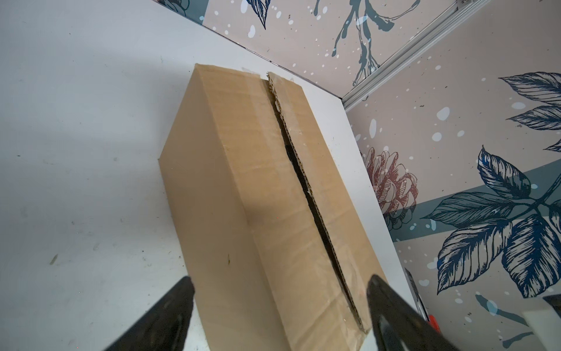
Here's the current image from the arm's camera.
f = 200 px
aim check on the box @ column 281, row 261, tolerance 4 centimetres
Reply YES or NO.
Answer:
YES
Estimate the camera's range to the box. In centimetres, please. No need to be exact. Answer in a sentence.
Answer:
It's about 13 centimetres away.
